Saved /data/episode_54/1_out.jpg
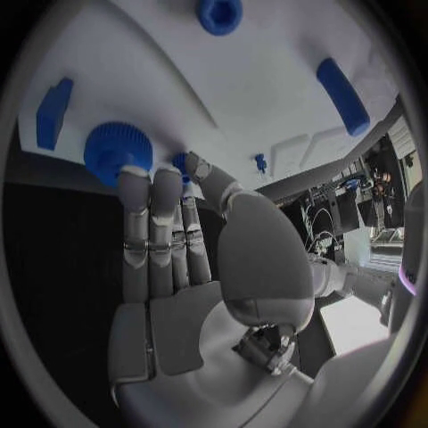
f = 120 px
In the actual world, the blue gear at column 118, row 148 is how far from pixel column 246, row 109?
Pixel column 246, row 109 lies at a distance from the blue gear at column 118, row 148 of about 10.0cm.
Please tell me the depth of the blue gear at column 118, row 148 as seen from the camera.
Looking through the camera, the blue gear at column 118, row 148 is about 6.5cm away.
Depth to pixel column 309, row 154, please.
Pixel column 309, row 154 lies at roughly 14.9cm from the camera.
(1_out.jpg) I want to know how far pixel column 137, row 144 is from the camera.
Relative to the camera, pixel column 137, row 144 sits at a depth of 7.4cm.
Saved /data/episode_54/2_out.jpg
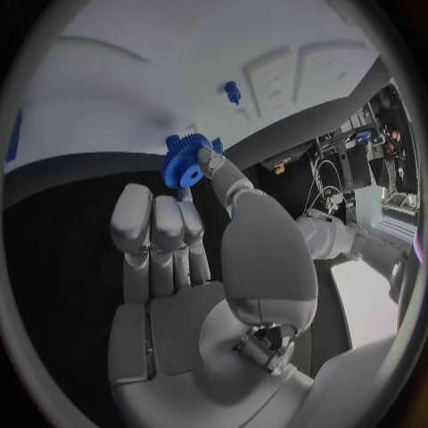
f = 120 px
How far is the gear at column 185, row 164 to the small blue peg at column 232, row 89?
A straight line from the gear at column 185, row 164 to the small blue peg at column 232, row 89 would be 8.3cm long.
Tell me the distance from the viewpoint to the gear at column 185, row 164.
The gear at column 185, row 164 appears at a camera distance of 11.7cm.
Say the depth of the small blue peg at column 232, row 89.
From the lens, the small blue peg at column 232, row 89 is about 9.9cm away.
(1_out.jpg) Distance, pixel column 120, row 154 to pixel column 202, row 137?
From pixel column 120, row 154 to pixel column 202, row 137 it is 7.0cm.
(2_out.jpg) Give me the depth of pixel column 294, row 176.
Pixel column 294, row 176 appears at a camera distance of 215.3cm.
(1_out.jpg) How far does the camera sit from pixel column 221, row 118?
Pixel column 221, row 118 is at a depth of 8.7cm.
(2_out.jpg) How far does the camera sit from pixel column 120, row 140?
Relative to the camera, pixel column 120, row 140 sits at a depth of 11.1cm.
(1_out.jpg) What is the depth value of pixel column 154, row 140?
Pixel column 154, row 140 has a depth from the camera of 8.9cm.
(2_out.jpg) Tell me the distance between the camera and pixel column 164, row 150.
The depth at pixel column 164, row 150 is 18.1cm.
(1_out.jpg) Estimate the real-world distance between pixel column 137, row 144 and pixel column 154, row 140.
Pixel column 154, row 140 lies at a distance from pixel column 137, row 144 of about 1.9cm.
